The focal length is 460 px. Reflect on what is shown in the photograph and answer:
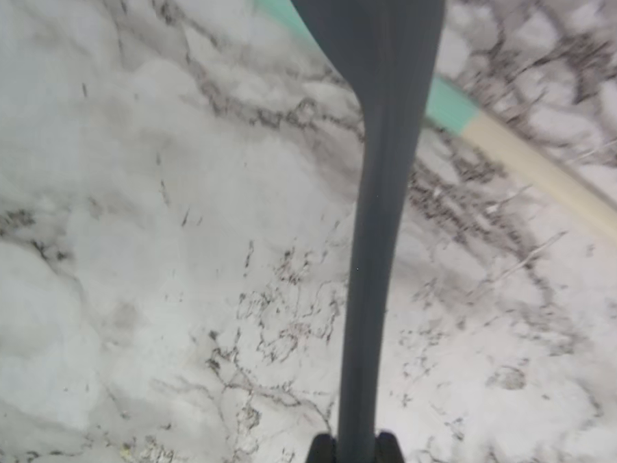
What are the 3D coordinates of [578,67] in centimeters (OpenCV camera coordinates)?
(11.6, -6.6, 18.4)

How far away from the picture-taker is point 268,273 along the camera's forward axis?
181mm

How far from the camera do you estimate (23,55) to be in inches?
7.28

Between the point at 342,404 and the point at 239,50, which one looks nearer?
the point at 342,404

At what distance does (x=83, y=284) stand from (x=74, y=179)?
1.48 inches

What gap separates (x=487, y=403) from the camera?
17.8cm

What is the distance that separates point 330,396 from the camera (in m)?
0.179

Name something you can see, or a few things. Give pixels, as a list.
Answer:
- skimmer (374, 217)

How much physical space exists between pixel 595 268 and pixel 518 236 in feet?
0.113

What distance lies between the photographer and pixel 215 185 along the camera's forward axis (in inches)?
7.17

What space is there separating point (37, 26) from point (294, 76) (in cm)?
10.3

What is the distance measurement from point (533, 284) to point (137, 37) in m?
0.183

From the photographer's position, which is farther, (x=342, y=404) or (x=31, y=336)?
(x=31, y=336)

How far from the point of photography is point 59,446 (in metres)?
0.179

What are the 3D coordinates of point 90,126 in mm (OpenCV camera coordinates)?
(-84, -39, 183)

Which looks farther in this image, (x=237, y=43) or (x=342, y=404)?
(x=237, y=43)

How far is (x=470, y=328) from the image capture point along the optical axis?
18.0 cm

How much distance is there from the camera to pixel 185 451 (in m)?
0.178
